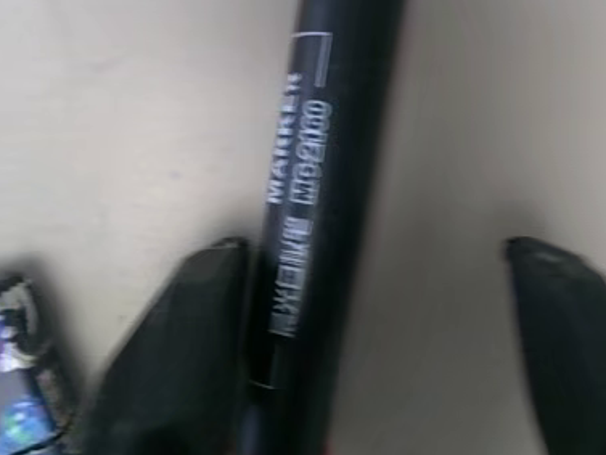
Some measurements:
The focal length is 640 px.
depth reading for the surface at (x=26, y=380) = 10.8 cm
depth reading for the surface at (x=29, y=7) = 11.2 cm
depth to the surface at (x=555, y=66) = 12.4 cm
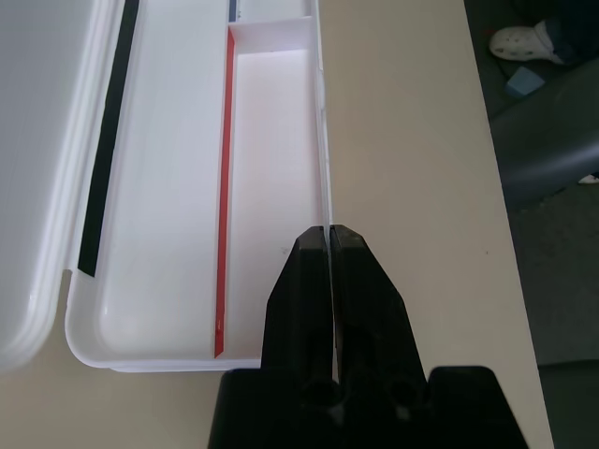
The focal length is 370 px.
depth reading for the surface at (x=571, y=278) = 77.8 cm
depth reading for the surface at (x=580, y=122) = 27.1 cm
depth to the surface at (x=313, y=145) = 14.2 cm
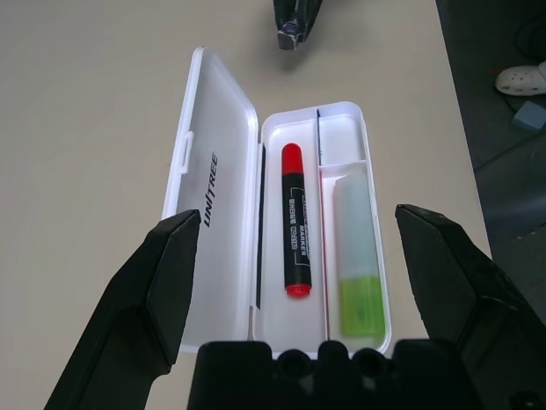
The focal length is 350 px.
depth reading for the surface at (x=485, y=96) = 111.9 cm
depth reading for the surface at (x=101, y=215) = 31.1 cm
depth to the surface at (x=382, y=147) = 27.7 cm
